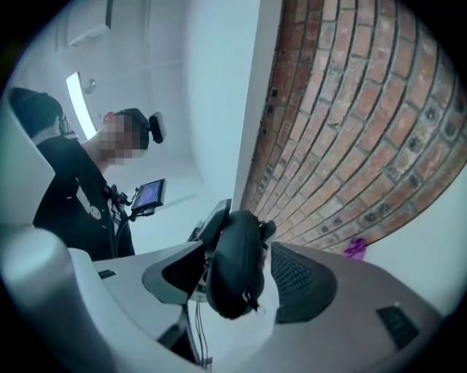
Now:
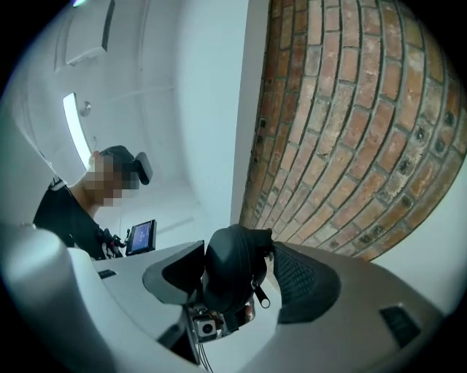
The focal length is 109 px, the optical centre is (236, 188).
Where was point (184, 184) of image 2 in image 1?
[189, 161]
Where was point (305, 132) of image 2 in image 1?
[317, 101]
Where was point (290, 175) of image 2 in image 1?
[299, 145]
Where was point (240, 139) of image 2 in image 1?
[250, 105]
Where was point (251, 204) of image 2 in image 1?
[256, 178]
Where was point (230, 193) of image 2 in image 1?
[236, 163]
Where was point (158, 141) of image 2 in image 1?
[164, 116]
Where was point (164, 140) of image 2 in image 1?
[170, 116]
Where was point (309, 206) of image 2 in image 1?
[316, 178]
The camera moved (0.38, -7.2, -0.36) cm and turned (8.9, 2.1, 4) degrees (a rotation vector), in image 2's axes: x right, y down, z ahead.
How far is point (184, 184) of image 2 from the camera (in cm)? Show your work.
Match in image 1: (189, 161)
Lens distortion: small
Corrected for the turn = (189, 161) rotated by (-8.9, -2.1, -4) degrees = (184, 182)
Parallax in y = 182 - 184 = -2 px, too small to triangulate
Depth ≈ 210.1 cm
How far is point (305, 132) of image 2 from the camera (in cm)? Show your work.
Match in image 1: (317, 101)
Lens distortion: too large to triangulate
Depth ≈ 31.8 cm
